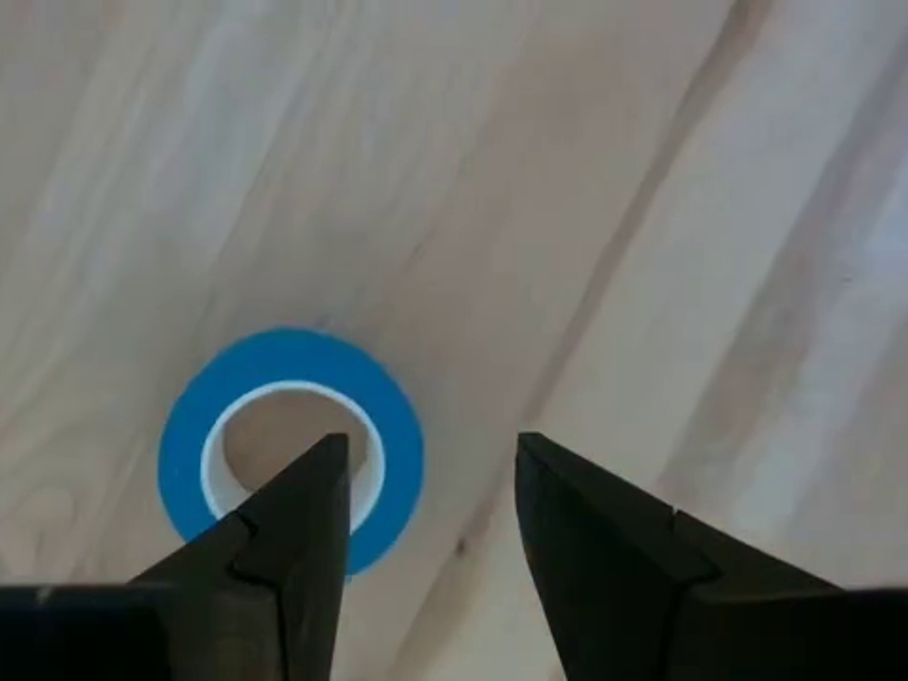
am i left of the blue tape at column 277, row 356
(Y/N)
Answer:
N
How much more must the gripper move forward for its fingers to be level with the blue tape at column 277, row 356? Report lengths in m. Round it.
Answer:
Around 0.04 meters
